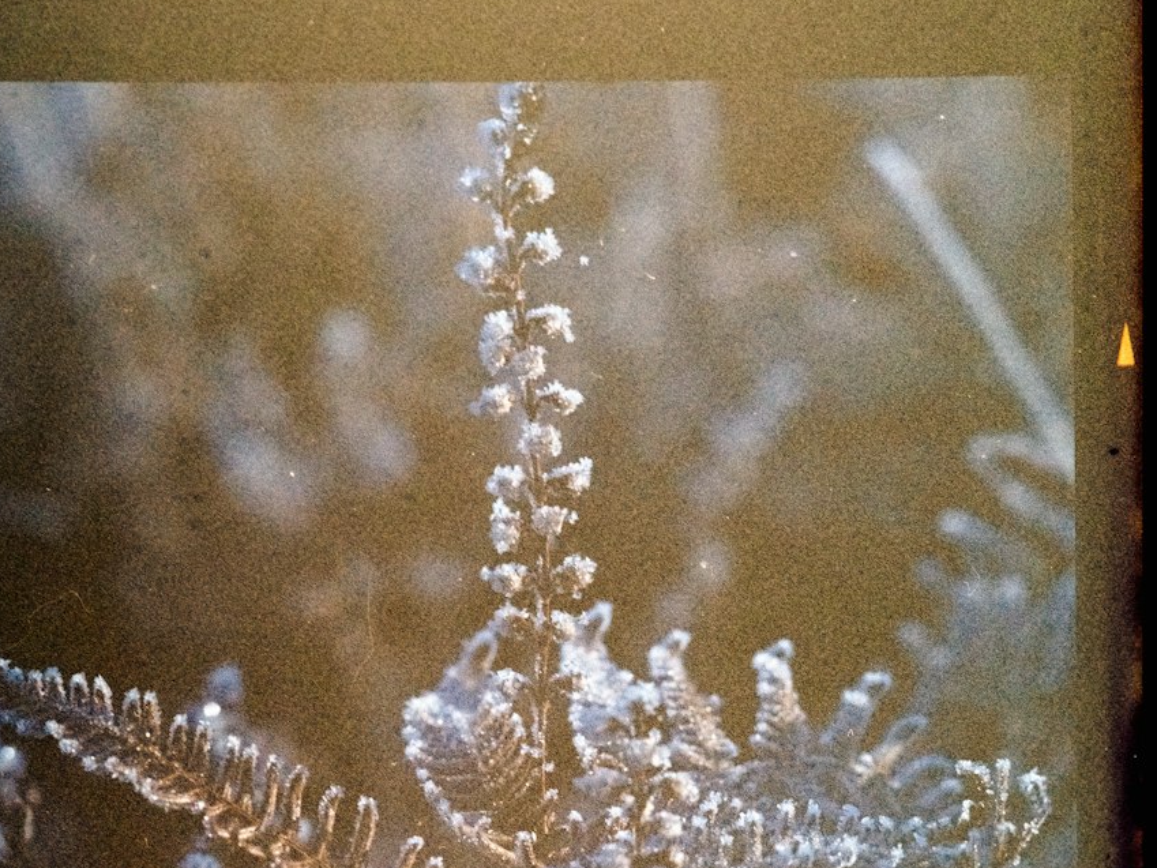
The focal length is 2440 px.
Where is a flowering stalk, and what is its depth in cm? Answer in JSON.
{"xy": [529, 416], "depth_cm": 46.5}
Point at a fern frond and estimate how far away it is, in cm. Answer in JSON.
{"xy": [207, 785], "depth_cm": 46.4}
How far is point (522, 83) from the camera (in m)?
0.463
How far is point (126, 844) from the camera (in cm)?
46.4
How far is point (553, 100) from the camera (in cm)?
46.3
